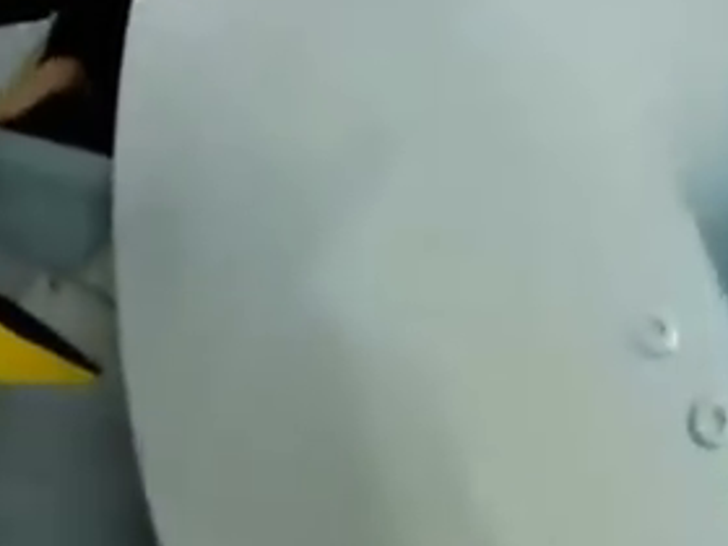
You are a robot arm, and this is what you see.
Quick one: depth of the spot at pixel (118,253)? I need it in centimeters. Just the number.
24.5
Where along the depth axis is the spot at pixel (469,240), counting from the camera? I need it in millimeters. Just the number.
188
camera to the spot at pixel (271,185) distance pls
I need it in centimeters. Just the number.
22.4
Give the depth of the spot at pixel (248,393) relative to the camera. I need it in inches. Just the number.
7.9
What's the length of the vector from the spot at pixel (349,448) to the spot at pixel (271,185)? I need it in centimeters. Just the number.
10.8
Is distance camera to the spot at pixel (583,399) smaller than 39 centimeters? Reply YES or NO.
YES.
